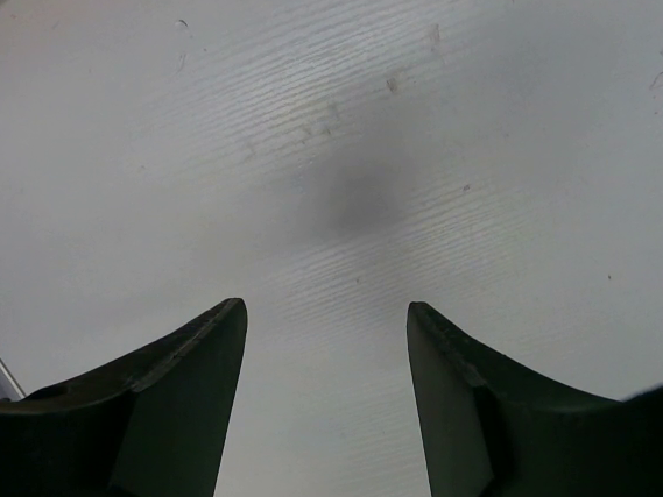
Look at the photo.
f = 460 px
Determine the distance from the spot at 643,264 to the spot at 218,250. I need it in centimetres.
Just about 22.8 centimetres.

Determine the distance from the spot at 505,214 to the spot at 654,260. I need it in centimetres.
Just about 8.4 centimetres.

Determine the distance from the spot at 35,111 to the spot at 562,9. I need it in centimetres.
Just about 25.9 centimetres.

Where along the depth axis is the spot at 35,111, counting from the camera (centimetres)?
Somewhere near 23.4 centimetres.

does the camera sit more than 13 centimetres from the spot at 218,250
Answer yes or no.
yes

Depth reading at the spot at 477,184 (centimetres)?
The camera is 23.0 centimetres from the spot at 477,184.

